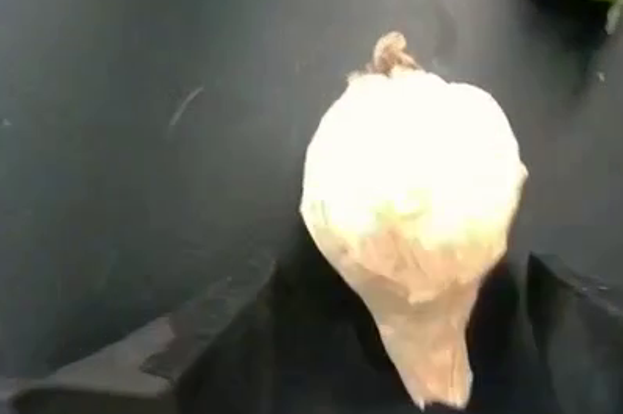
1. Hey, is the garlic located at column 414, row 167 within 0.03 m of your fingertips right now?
No.
